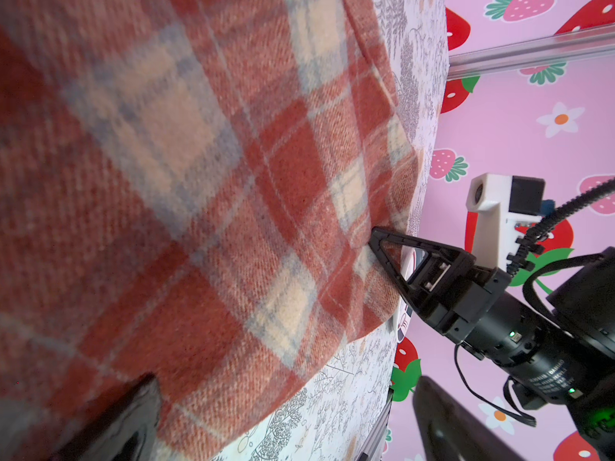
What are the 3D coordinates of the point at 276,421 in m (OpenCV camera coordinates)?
(-0.024, 0.131, 0.182)

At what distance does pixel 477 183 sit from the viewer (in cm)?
26.0

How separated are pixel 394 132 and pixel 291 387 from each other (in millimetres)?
202

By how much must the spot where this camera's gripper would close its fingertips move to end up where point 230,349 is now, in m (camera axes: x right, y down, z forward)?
(-0.024, -0.008, 0.013)

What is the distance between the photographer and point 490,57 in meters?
0.590

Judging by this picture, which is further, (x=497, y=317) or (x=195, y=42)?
(x=497, y=317)

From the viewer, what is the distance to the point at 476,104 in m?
0.617

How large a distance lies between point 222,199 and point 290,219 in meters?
0.044

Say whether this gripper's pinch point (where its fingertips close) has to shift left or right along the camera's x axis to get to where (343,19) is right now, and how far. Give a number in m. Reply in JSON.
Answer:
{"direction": "right", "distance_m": 0.027}

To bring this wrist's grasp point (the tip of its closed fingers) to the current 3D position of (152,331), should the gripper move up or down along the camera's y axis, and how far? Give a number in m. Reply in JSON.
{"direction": "up", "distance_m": 0.024}

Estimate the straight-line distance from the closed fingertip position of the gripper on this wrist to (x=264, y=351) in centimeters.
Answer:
3.3

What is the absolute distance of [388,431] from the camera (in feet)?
2.082

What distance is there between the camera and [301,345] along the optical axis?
0.150 m

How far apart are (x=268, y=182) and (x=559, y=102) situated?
0.694 metres

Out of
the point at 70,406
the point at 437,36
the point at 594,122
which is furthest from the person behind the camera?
the point at 594,122

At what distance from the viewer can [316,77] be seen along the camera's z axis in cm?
13.1

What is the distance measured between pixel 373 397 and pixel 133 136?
51.2cm

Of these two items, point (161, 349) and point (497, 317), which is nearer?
point (161, 349)

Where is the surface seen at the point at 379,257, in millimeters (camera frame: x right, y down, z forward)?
(69, 26, 259)

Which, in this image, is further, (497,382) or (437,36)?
(497,382)

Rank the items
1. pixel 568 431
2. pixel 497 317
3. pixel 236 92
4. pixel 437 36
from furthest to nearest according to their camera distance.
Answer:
pixel 568 431 > pixel 437 36 > pixel 497 317 > pixel 236 92

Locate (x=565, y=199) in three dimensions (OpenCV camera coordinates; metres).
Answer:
(0.480, -0.053, 0.526)

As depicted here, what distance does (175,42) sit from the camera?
0.073m

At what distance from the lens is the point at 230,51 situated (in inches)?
3.47

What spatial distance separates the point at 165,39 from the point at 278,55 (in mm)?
49

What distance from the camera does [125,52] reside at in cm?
6.5

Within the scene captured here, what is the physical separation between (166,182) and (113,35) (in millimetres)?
35
